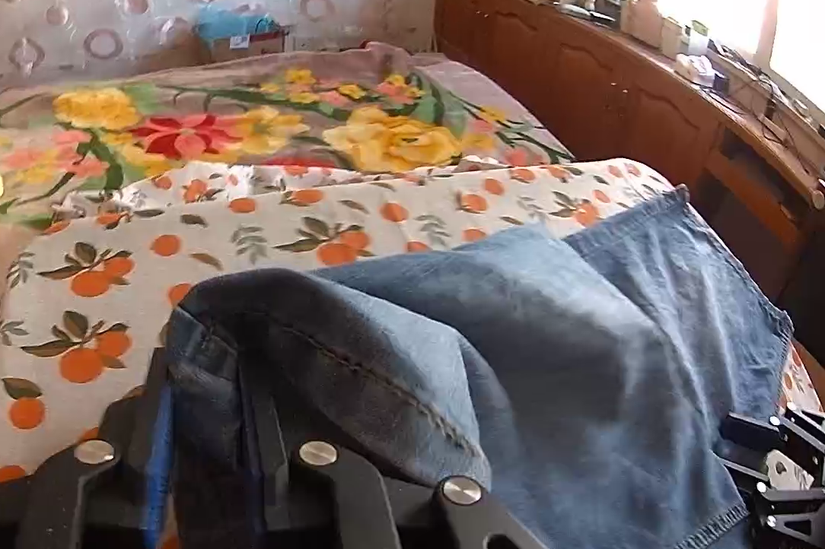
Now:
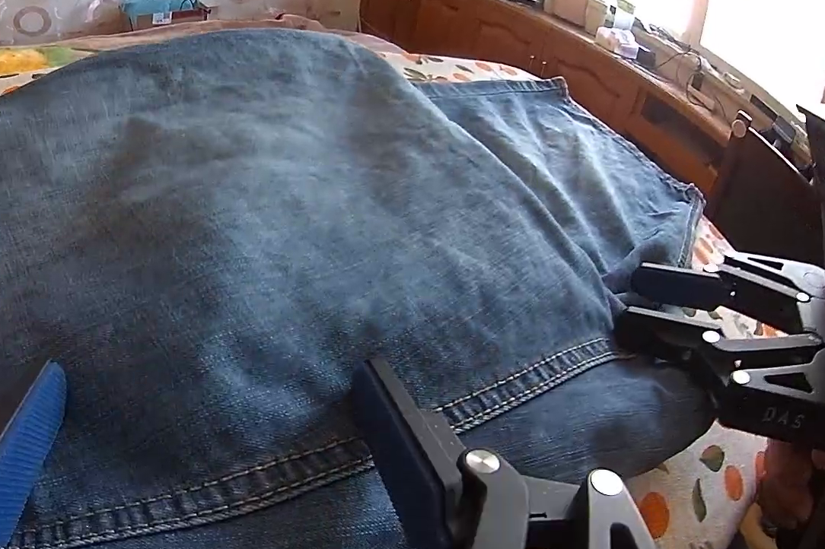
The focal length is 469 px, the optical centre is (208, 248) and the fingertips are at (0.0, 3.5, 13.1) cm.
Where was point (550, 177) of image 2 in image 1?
[681, 343]
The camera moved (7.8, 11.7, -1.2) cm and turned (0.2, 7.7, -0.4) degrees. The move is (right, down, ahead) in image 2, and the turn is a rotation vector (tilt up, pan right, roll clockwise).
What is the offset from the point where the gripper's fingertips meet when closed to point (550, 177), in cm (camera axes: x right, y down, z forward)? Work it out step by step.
In image 1: (681, 343)
Lens distortion: too large to triangulate
Depth ≈ 23.5 cm
Right of the camera ≈ 21.5 cm
Down from the camera ≈ -4.5 cm
From the fingertips = (right, down, depth) - fingertips = (21.5, -4.5, 23.5) - (0.0, 3.5, 13.1) = (21.5, -8.0, 10.4) cm
Between the fingers? no
